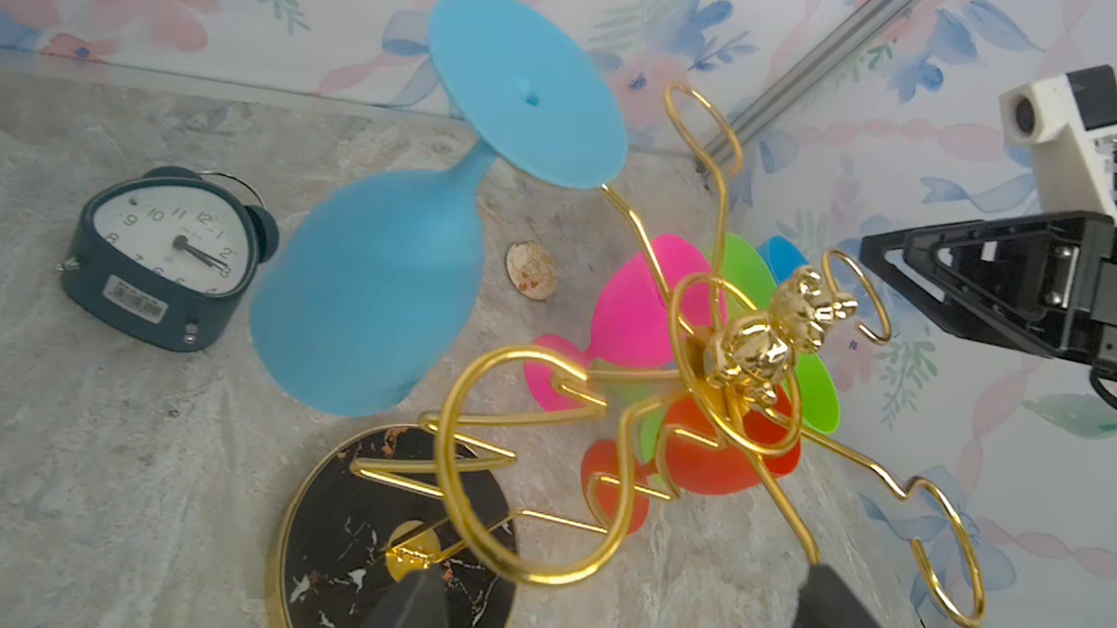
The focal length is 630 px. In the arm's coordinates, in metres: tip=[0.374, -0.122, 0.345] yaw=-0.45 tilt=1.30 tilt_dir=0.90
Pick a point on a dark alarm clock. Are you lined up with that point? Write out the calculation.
Dark alarm clock: at (166, 256)
Spot straight below the gripper: below the image
Gap right in the image ≈ -0.097 m
Gap up in the image ≈ 0.204 m
Image right, in the arm's axes = (cos(yaw), sin(yaw)) = (cos(-0.45), sin(-0.45)) = (0.900, -0.435)
Image up, in the arm's axes = (-sin(yaw), cos(yaw)) = (0.435, 0.900)
Move = gap right * image right + gap up * image up = -0.097 * (0.900, -0.435) + 0.204 * (0.435, 0.900) = (0.001, 0.226) m
Target = tip + move = (0.374, -0.122) + (0.001, 0.226) = (0.375, 0.104) m
Length of the move = sqrt(0.001^2 + 0.226^2) = 0.226 m
Lined up (within 0.02 m)? 0.226 >= 0.02, so no
